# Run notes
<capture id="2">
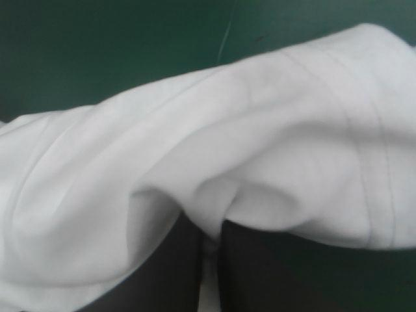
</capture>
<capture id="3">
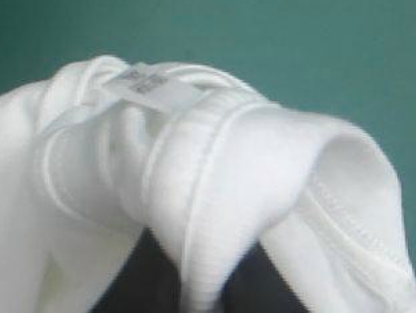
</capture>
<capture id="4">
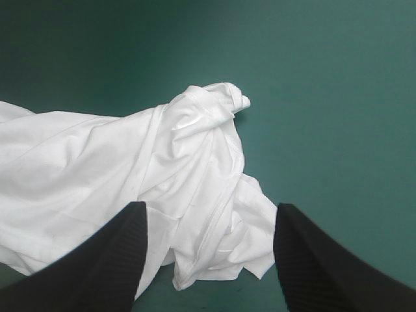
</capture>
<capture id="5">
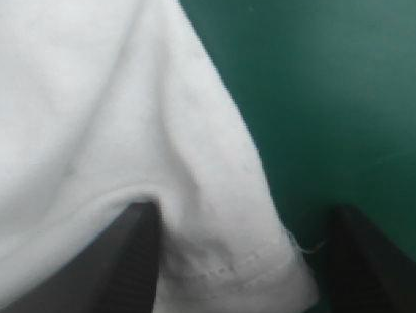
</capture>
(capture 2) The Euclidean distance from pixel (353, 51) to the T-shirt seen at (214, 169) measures 5.3 cm.
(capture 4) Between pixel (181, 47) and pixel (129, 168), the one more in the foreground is pixel (129, 168).
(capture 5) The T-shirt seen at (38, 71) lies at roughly 10.7 cm from the camera.
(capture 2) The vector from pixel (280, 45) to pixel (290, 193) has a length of 4.9 cm.
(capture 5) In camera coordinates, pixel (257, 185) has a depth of 11.3 cm.
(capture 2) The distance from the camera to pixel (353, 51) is 9.3 cm.
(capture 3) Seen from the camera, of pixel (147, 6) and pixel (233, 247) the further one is pixel (147, 6).
